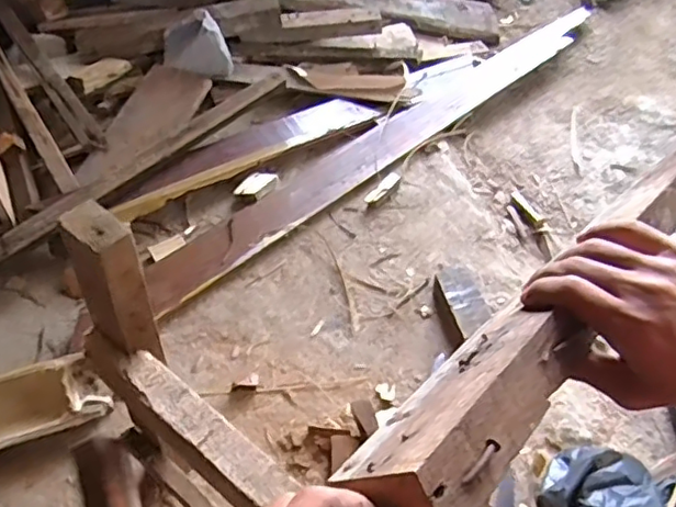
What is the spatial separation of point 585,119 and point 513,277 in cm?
51.7

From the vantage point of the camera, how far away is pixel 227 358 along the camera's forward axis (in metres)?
0.955

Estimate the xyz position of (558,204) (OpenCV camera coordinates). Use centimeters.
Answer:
(42.0, -9.3, 122.1)

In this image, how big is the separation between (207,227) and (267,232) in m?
0.102

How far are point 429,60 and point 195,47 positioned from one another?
0.496 metres

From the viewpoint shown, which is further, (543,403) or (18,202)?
(18,202)

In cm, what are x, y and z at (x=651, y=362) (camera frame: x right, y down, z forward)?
(17.6, 6.1, 35.8)

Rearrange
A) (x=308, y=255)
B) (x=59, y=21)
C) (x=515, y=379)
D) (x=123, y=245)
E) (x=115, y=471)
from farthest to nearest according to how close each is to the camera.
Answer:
(x=59, y=21)
(x=308, y=255)
(x=115, y=471)
(x=123, y=245)
(x=515, y=379)

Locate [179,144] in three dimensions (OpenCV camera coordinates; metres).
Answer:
(-0.281, -0.194, 1.171)

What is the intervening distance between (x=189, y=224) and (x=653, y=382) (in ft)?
2.914

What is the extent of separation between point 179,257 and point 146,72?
48.5 cm

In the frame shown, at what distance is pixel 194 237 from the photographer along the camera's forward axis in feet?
3.568

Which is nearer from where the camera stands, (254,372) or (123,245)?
(123,245)

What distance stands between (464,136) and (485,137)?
0.148 ft

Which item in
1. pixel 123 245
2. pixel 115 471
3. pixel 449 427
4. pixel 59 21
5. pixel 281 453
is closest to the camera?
pixel 449 427

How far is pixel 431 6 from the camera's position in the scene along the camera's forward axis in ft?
5.037

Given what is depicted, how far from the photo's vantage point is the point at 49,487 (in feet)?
2.677

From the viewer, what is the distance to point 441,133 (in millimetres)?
1299

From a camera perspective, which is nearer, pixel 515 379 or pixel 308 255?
pixel 515 379

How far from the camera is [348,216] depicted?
45.10 inches

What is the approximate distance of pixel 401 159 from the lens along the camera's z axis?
122.5 centimetres

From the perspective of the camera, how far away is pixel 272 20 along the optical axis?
4.526 ft

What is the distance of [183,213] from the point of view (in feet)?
3.753
